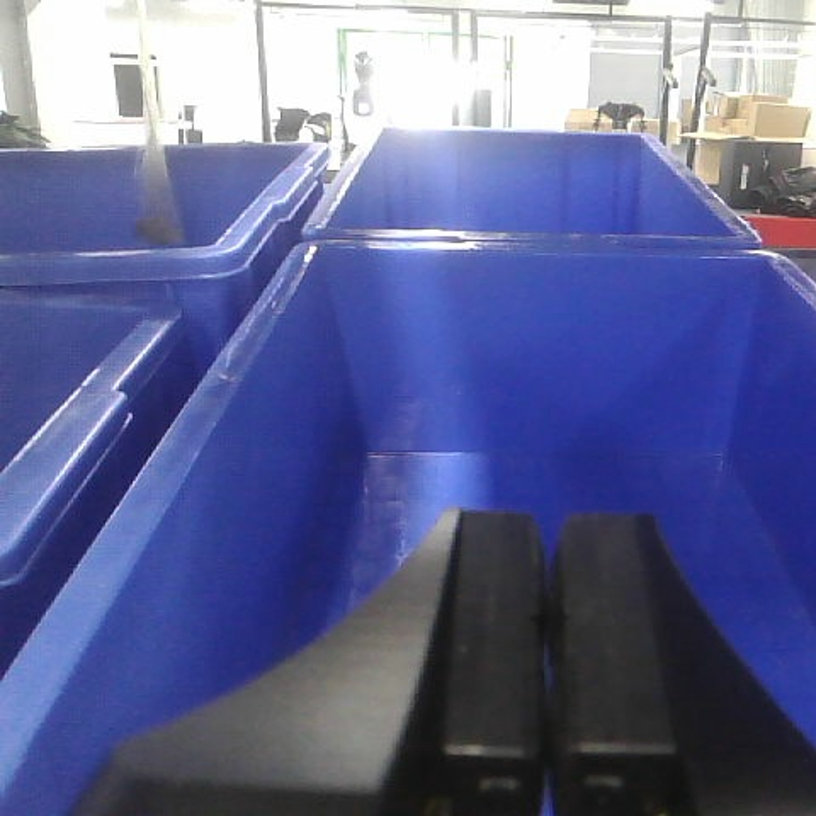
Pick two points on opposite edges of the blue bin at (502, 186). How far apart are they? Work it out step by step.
Real size ≈ 34.2 cm
Endpoints: (335, 183), (708, 190)
Size in pixels = √((708 - 335)² + (190 - 183)²) = 373 px
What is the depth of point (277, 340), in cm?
46.2
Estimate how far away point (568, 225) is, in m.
1.050
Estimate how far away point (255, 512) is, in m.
0.409
